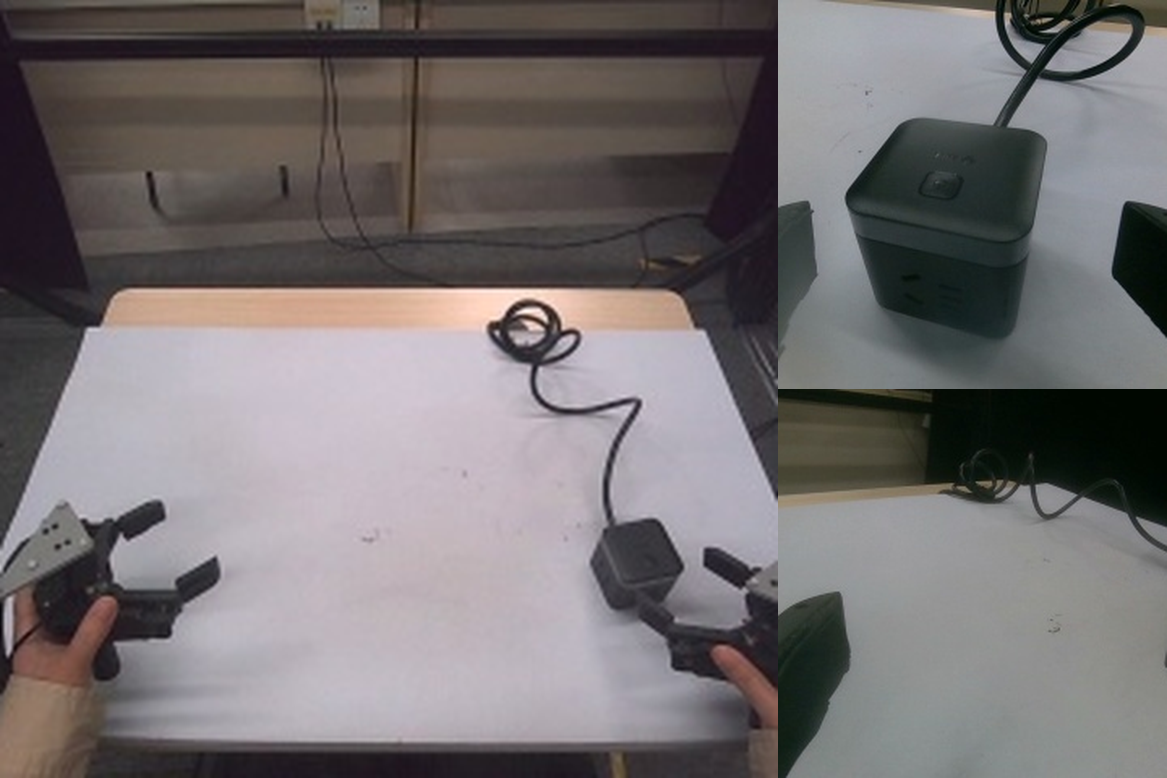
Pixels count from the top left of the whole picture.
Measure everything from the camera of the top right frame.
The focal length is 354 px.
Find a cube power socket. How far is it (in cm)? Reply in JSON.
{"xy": [950, 222], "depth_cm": 10.3}
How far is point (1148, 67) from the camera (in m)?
0.302
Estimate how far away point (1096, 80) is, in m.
0.289
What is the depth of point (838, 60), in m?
0.356
